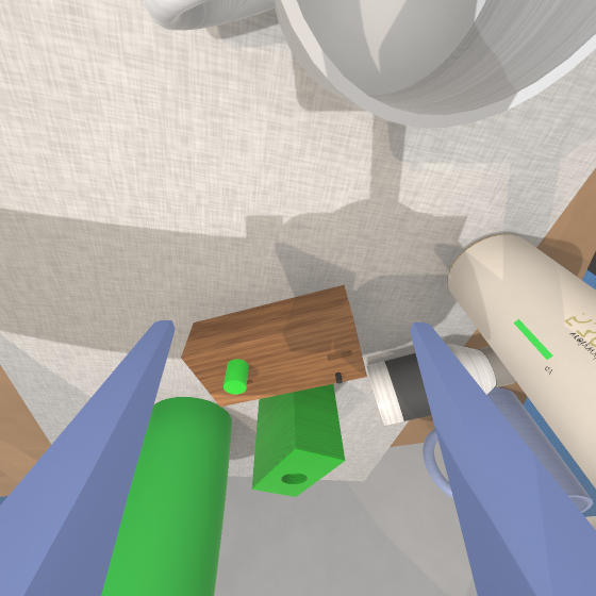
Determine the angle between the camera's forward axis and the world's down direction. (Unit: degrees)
38
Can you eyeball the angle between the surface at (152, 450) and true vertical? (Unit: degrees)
3
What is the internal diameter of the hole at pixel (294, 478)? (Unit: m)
0.02
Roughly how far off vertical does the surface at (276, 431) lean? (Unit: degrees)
0
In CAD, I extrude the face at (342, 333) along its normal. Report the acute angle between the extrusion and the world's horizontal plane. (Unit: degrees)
90
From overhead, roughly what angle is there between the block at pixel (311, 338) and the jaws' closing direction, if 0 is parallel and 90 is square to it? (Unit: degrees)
17
